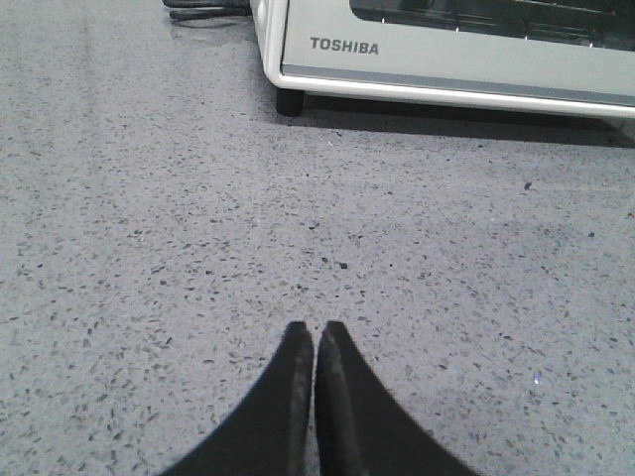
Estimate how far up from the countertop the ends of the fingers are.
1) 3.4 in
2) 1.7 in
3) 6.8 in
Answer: 2
